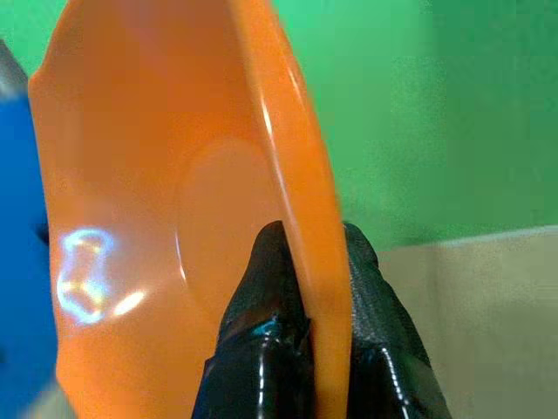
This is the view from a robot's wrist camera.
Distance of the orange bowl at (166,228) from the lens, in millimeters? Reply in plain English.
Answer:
Seen from the camera, the orange bowl at (166,228) lies at a depth of 174 mm.
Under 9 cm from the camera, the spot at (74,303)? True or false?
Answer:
false
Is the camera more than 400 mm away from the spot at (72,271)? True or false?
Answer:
false
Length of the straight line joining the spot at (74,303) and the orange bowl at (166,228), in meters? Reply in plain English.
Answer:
Between the spot at (74,303) and the orange bowl at (166,228), the distance is 0.076 m.
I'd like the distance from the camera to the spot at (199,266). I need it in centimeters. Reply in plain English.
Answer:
Seen from the camera, the spot at (199,266) lies at a depth of 16.7 cm.
